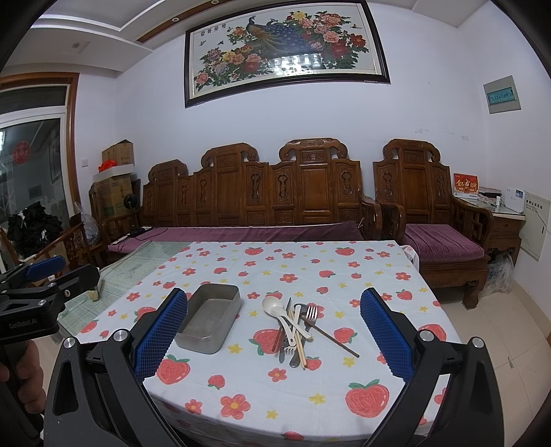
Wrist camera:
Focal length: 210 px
Is the spot at pixel (196, 135) or is the spot at pixel (456, 250) the farther one from the camera?
spot at pixel (196, 135)
depth from camera for the spot at pixel (281, 392)
In centimetres, please. Digits only.
29.9
The spot at pixel (187, 341) — depth (centimetres)? Digits only.
38.9
Please determine whether the spot at pixel (371, 365) is closer to the camera than the spot at pixel (377, 110). (Y/N)
Y
What's the distance between the spot at pixel (196, 135) and the spot at pixel (281, 392) (centimetres)? Digits only.
197.5
Can you tell how far the spot at pixel (115, 254) is from the camera (centimetres)? Digits only.
141.3
How far is it from the spot at pixel (187, 341) over to the spot at pixel (115, 254) (centimetres)? Digits only.
153.5
